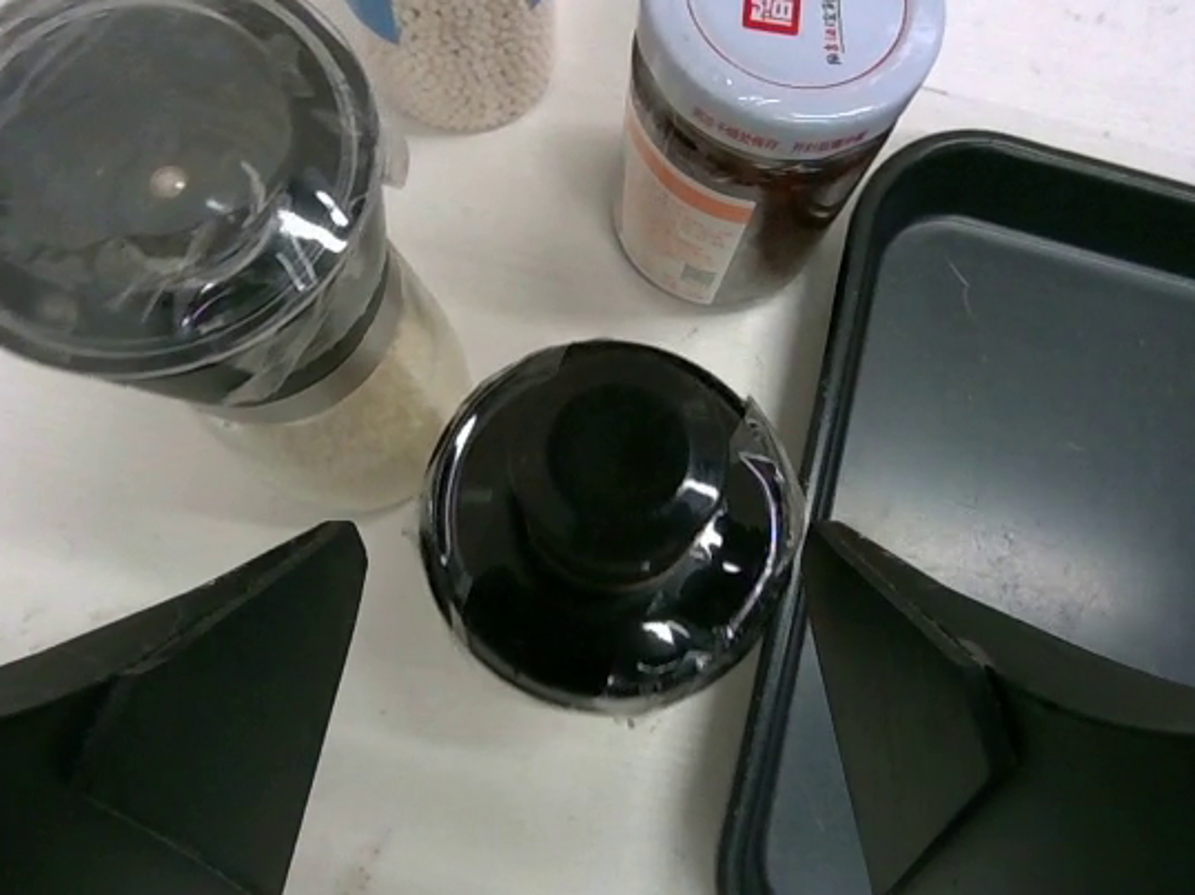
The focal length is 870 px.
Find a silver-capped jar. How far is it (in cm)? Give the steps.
Pixel: (158, 156)
Opposite edges: (125, 385), (311, 9)
Span in pixels = sqrt((311 - 125)**2 + (385 - 9)**2) = 419 px
Physical span ~ 5.8 cm
Depth = focal length * physical span / span in pixels = 870 * 5.8 / 419 = 12.0 cm
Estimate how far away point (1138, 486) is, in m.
0.249
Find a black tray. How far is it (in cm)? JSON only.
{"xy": [1083, 417], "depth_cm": 25.3}
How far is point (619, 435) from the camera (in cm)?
11.0
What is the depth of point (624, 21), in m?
0.275
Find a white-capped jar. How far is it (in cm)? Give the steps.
Pixel: (788, 40)
Opposite edges: (633, 85), (900, 116)
Span in pixels = sqrt((900 - 633)**2 + (116 - 85)**2) = 269 px
Physical span ~ 5.5 cm
Depth = focal length * physical span / span in pixels = 870 * 5.5 / 269 = 17.8 cm
